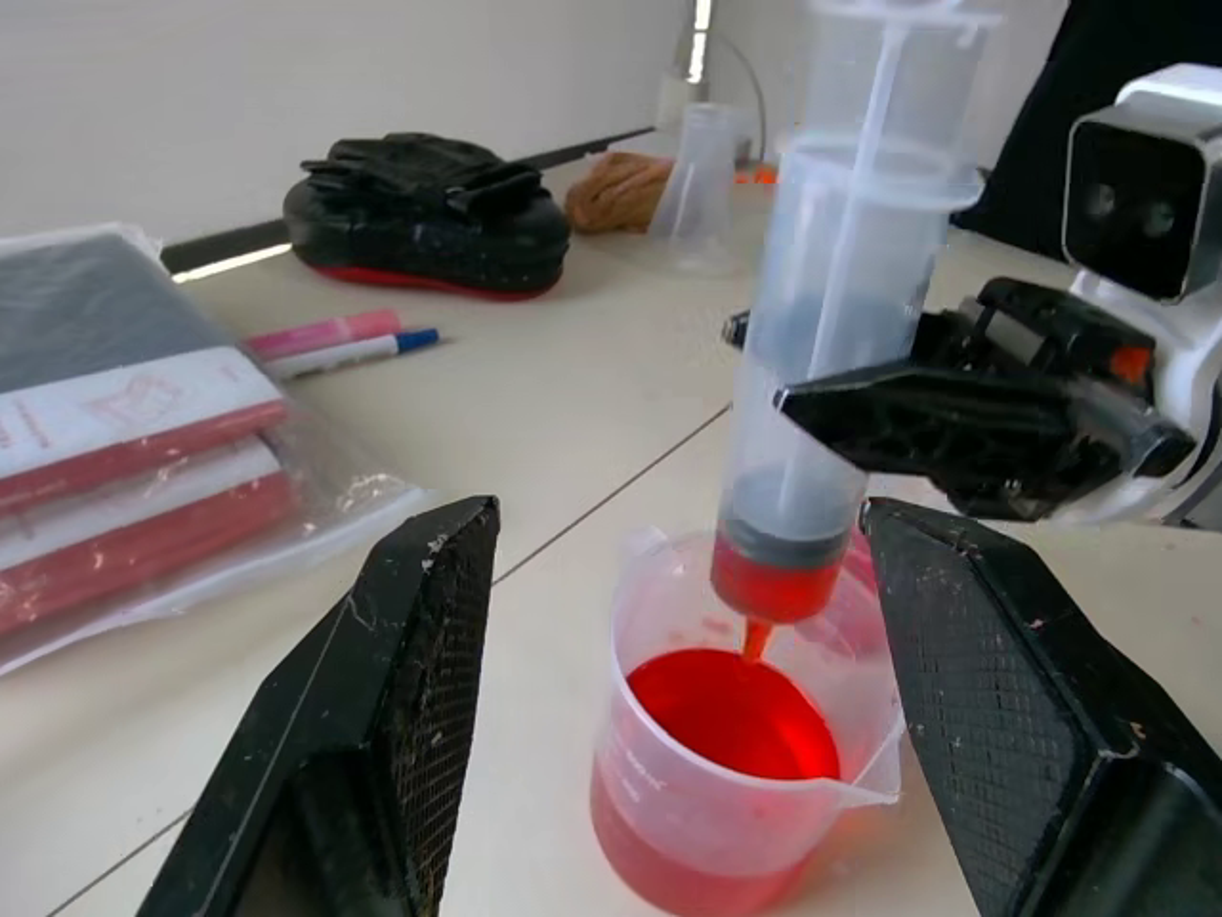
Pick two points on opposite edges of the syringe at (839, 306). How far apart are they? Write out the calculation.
Actual span ~ 3.7 cm
Edges: (759, 290), (914, 321)
Span in the image = sqrt((914 - 759)**2 + (321 - 290)**2) = 158 px
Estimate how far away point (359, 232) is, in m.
0.56
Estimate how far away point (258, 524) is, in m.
0.36
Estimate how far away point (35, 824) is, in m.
0.26
